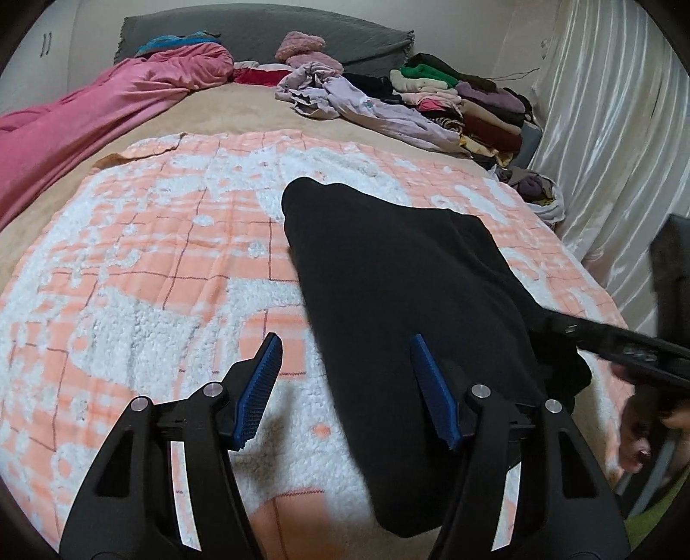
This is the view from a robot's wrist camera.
Of the pink-and-white blanket located at (151, 259) and the surface at (438, 132), is the latter farther from the camera?
A: No
B: Yes
Answer:
B
Measure the pink-and-white blanket located at (151, 259) to the lilac garment located at (358, 104), straight line.
A: 752 millimeters
B: 1569 millimeters
C: 360 millimeters
D: 3276 millimeters
Answer:
A
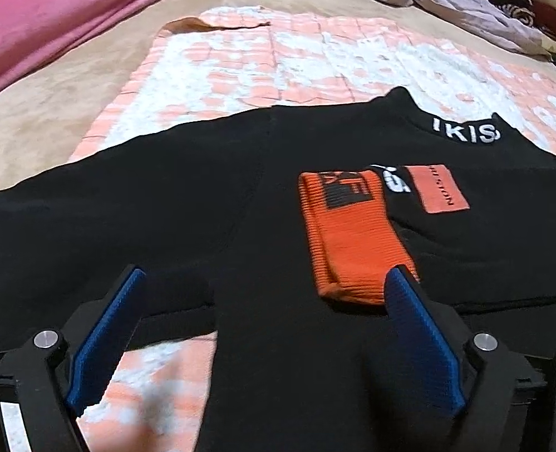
Of the black sweater located at (163, 217) and the pink-and-white blanket located at (319, 62), is the latter farther from the camera?
A: Yes
B: No
Answer:
A
Measure the pink-and-white blanket located at (319, 62) to the black sweater located at (163, 217), straight line.
A: 288 millimeters
B: 413 millimeters
C: 201 millimeters
D: 592 millimeters
Answer:
A
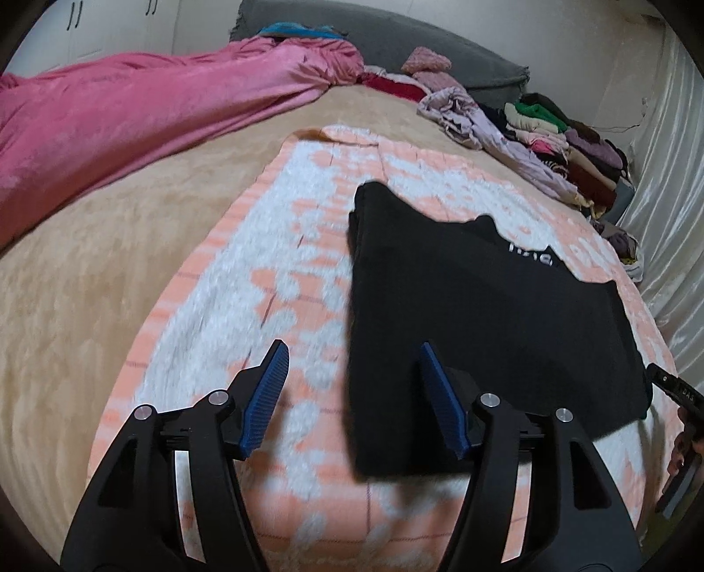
Of the surface at (442, 477) and the surface at (320, 115), is the latter farther from the camera?
A: Yes
B: No
Answer:
A
Measure the surface at (367, 147) to the surface at (503, 265), straight line.
A: 317 millimeters
B: 484 millimeters
Answer:
A
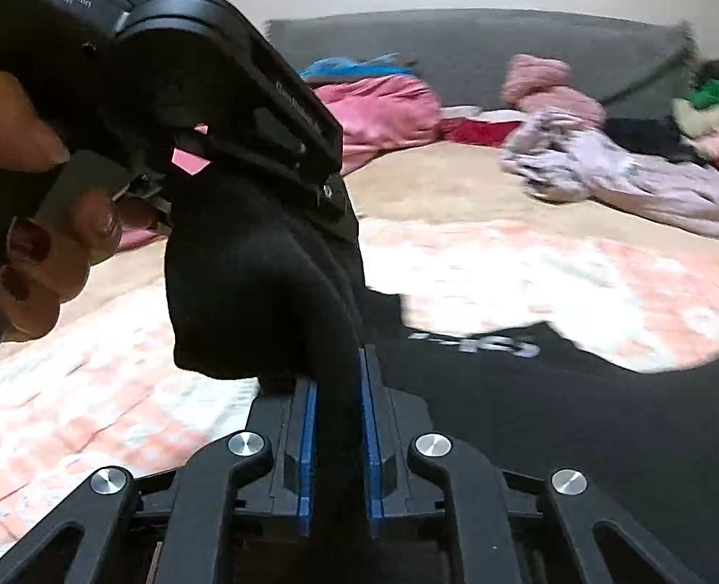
Of the grey headboard located at (487, 48) and the blanket located at (668, 280), is the latter farther from the camera?
A: No
B: Yes
Answer:
A
Measure the blanket located at (668, 280) to the socks located at (263, 294), straight line.
A: 529 millimeters
B: 2131 millimeters
C: 1061 millimeters
D: 263 millimeters
Answer:
A
